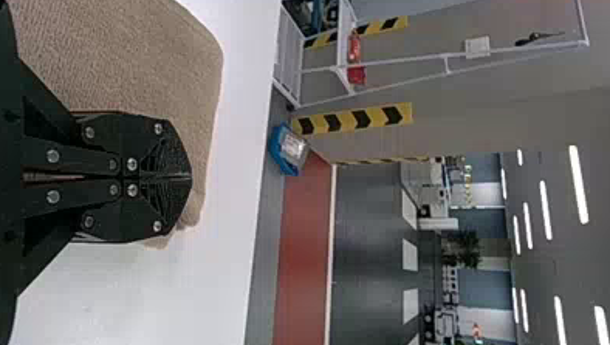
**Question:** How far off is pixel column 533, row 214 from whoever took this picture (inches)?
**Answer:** 315.3

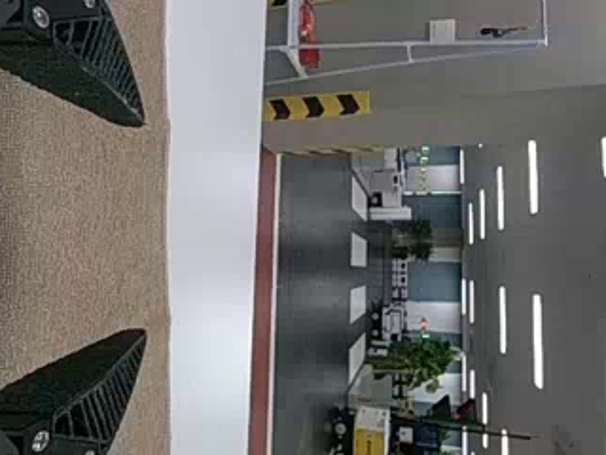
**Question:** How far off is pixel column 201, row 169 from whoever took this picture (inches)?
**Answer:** 18.3

